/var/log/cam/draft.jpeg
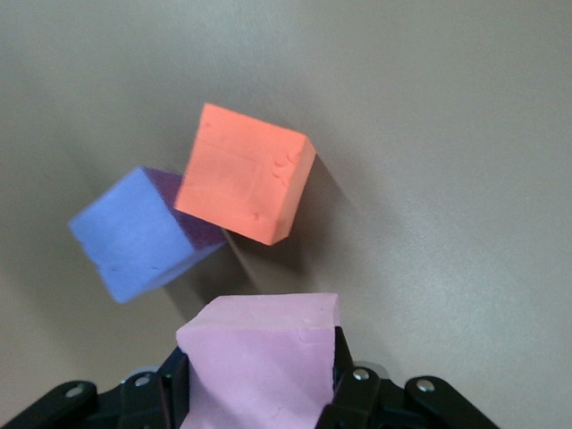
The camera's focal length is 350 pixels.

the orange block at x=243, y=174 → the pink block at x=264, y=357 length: 96 mm
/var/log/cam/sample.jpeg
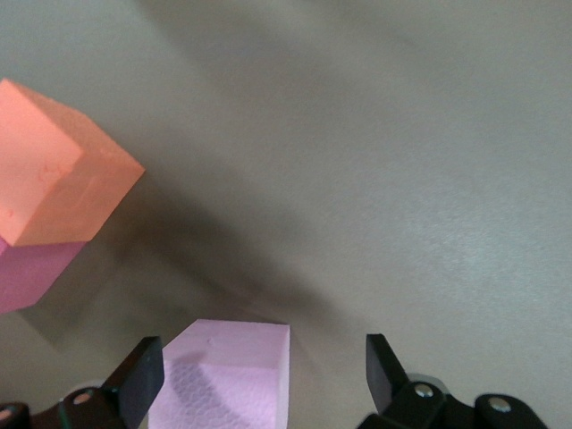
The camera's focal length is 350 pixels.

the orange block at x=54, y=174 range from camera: 168 mm
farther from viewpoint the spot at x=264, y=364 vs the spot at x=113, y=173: The spot at x=113, y=173
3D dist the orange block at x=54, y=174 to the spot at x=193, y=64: 109 mm
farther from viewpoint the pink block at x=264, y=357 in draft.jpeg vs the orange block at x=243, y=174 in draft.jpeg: The orange block
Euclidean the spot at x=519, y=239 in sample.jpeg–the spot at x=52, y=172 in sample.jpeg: 254 mm
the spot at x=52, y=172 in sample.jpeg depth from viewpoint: 168 mm
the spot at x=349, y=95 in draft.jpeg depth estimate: 232 mm
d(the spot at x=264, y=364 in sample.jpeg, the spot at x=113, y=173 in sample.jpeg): 137 mm
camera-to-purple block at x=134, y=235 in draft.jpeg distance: 200 mm
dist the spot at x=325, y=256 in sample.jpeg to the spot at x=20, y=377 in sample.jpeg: 223 mm
